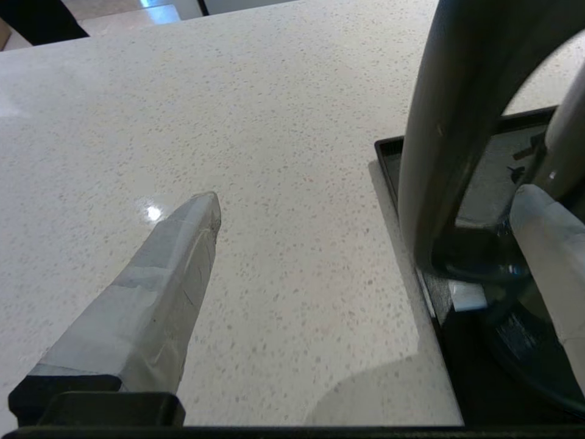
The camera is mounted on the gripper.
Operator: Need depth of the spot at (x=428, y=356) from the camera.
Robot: 0.258m
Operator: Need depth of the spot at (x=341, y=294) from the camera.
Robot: 0.296m
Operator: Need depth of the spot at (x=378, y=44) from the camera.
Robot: 0.461m
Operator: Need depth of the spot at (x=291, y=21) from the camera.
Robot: 0.521m
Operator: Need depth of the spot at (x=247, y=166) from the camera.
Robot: 0.387m
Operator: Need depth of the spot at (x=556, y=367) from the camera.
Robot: 0.199m
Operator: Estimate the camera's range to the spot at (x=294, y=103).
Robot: 0.428m
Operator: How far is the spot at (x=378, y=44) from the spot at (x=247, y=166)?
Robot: 0.226m
